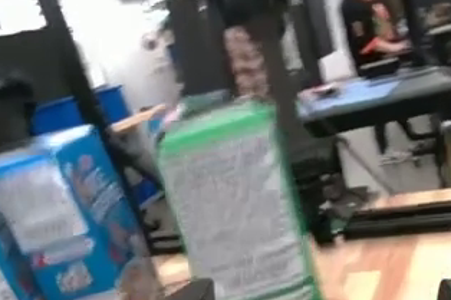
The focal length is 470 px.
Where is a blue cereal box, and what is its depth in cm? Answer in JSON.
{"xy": [52, 183], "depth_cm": 23.4}
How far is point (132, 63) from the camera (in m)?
3.844
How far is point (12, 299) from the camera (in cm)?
23.8
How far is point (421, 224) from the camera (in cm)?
69.8
